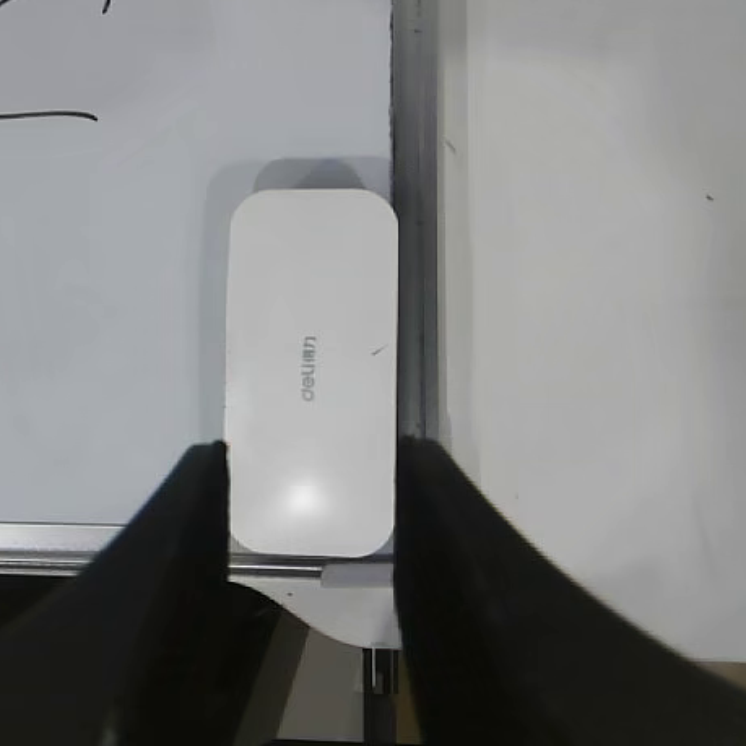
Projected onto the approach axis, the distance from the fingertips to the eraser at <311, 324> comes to 15.9 centimetres.
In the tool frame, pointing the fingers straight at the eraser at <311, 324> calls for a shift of 0.5 centimetres right and 4.4 centimetres down.
